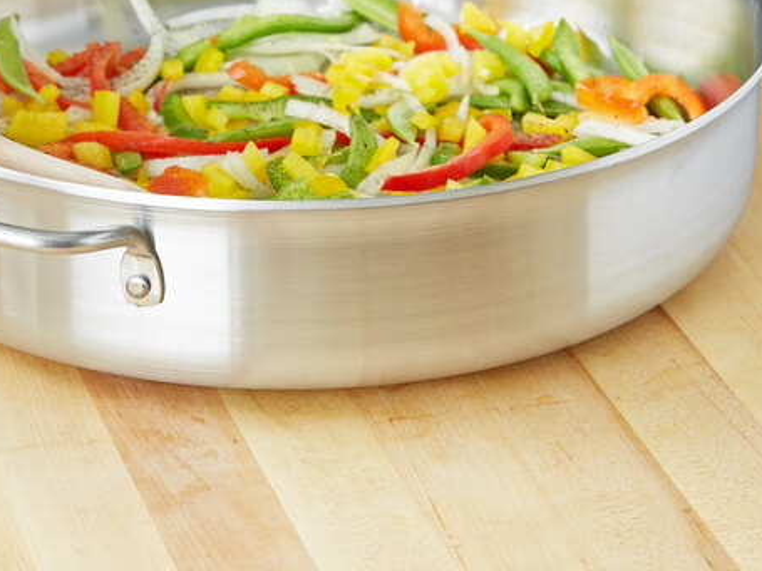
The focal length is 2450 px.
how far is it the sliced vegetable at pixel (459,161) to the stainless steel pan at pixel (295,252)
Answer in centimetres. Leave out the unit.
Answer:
14.8
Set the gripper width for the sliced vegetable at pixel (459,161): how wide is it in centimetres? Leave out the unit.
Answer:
0.9
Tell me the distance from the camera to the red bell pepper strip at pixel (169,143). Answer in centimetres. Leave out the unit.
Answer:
104.5
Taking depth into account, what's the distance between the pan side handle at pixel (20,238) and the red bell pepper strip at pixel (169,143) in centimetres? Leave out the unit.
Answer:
18.9
